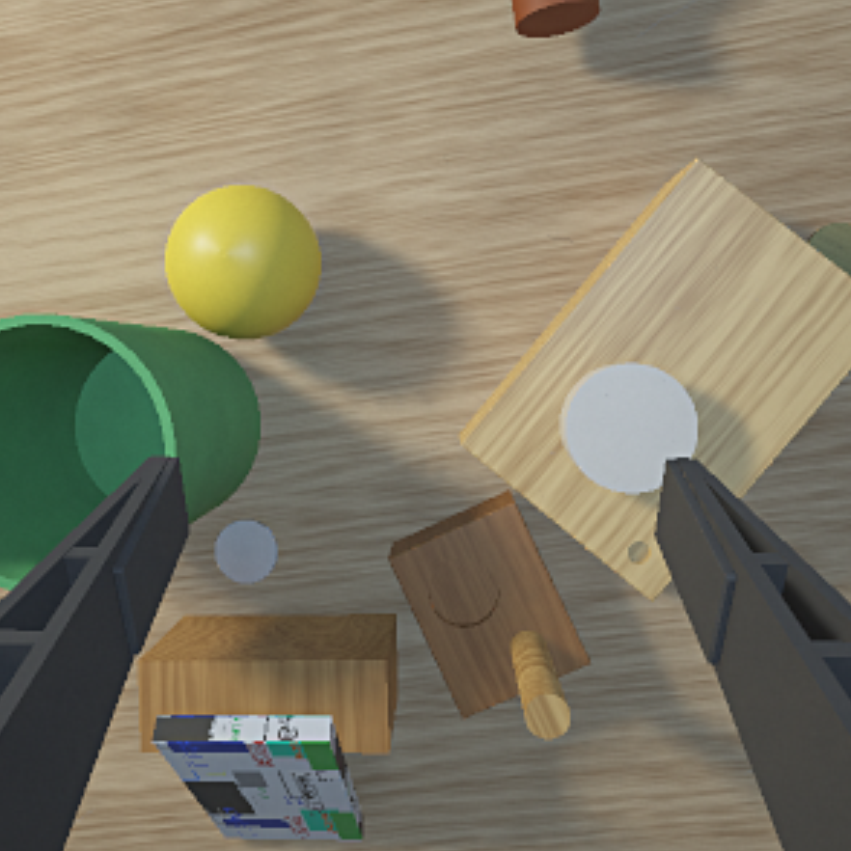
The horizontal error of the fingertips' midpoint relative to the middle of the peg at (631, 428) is 6.3cm.
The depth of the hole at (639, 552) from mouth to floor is 0.3cm.
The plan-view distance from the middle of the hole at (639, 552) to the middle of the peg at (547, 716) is 5.3cm.
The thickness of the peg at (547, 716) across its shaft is 1.3cm.
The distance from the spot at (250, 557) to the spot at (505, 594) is 10.3cm.
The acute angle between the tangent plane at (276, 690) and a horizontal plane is 0°.
